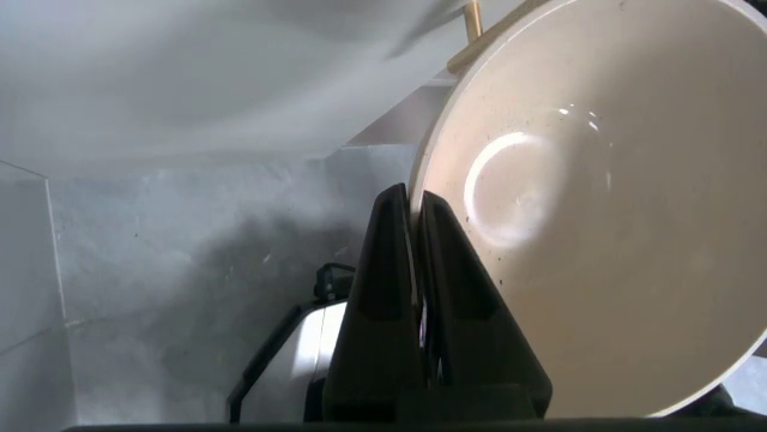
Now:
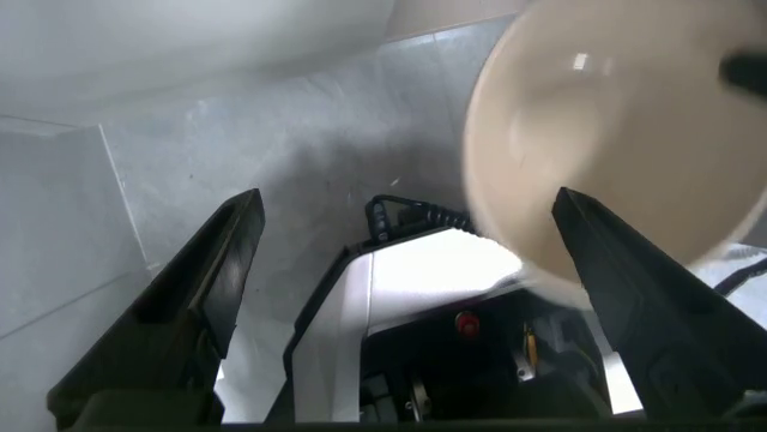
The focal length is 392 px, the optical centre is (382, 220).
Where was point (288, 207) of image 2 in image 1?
[228, 271]
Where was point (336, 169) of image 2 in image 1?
[276, 241]
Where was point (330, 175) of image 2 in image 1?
[270, 246]
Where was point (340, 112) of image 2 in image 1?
[286, 193]
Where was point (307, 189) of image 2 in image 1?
[248, 256]
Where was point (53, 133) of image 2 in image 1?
[10, 180]
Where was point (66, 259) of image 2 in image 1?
[2, 307]
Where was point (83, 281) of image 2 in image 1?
[12, 332]
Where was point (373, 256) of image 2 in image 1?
[324, 311]
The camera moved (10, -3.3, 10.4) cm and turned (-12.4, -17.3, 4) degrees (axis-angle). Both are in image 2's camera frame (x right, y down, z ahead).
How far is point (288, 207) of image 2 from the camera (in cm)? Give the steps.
Match in image 1: (228, 271)
Lens distortion: small
With the camera's turn undone = (228, 271) rotated by (12.4, 17.3, -4) degrees = (355, 191)
Shift in x = 355 - 288 = 67 px
Pixels from centre = 355 - 382 = -27 px
Depth = (focal length * move right - pixels from centre * move ahead) / shift = (392 * 10 - (-27) * 10.4) / 67 = (3920 - (-280.8)) / 67 = 4200.8 / 67 = 62.7 cm
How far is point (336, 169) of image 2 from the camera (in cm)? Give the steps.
Match in image 1: (276, 241)
Lens distortion: small
With the camera's turn undone = (276, 241) rotated by (12.4, 17.3, -4) degrees = (395, 159)
Shift in x = 395 - 336 = 59 px
Pixels from centre = 395 - 382 = 13 px
Depth = (focal length * move right - pixels from centre * move ahead) / shift = (392 * 10 - 13 * 10.4) / 59 = (3920 - 135.2) / 59 = 3784.8 / 59 = 64.1 cm
